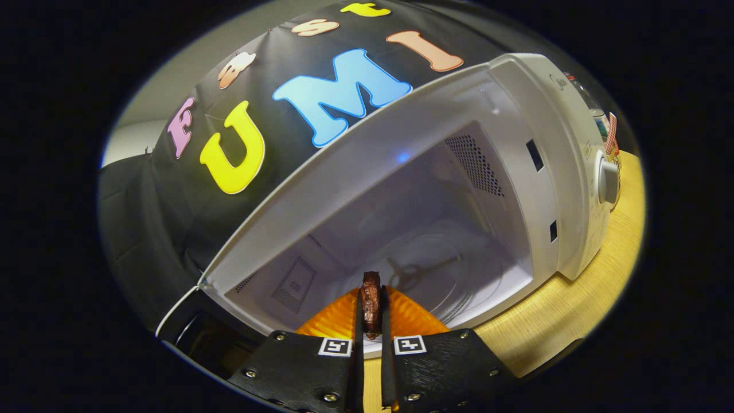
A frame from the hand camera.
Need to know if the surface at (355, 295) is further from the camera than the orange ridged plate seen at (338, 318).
Yes.
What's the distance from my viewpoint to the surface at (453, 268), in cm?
21.5 centimetres.
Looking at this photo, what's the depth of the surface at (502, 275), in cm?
15.4 centimetres.
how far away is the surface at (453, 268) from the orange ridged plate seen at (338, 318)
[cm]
17.6 centimetres.
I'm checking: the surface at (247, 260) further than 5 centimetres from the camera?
Yes.
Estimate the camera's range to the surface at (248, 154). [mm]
472 millimetres.
